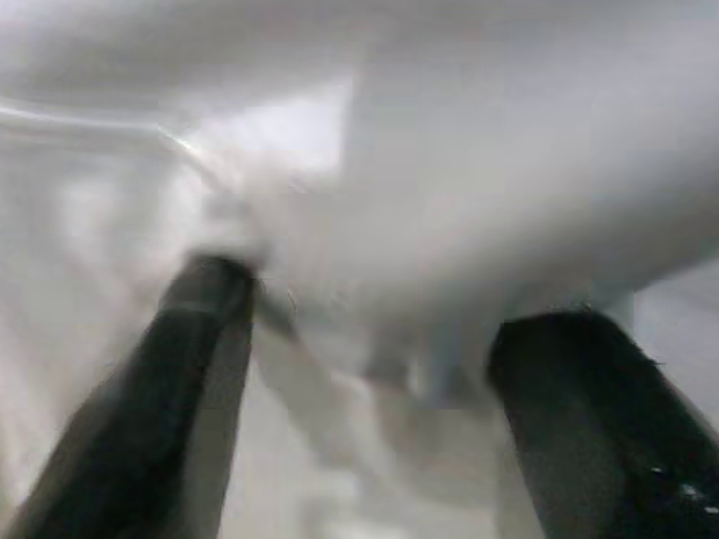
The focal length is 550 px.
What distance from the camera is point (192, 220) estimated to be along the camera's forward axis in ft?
0.295

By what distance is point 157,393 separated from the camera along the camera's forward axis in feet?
0.196

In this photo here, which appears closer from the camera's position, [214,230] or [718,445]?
[718,445]

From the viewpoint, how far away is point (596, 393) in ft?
0.222

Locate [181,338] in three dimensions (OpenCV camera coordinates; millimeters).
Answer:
(-22, 8, 67)

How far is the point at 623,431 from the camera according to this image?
0.063 metres

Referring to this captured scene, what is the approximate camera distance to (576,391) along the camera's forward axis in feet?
0.229

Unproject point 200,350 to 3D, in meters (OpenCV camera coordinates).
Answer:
(-0.019, 0.010, 0.066)

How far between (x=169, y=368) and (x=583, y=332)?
5.3 cm

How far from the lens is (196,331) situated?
6.8cm

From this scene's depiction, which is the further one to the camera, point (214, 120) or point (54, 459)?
point (214, 120)

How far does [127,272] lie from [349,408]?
4.9 centimetres

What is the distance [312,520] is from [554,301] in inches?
3.22

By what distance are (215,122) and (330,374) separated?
0.161 feet

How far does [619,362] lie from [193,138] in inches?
2.71

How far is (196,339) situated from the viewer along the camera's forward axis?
0.221 feet

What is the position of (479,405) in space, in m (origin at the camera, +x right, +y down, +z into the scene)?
(0.019, 0.022, 0.088)

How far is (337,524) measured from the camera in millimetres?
127

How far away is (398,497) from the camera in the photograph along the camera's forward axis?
0.116 m

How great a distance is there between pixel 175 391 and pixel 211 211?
0.117 ft
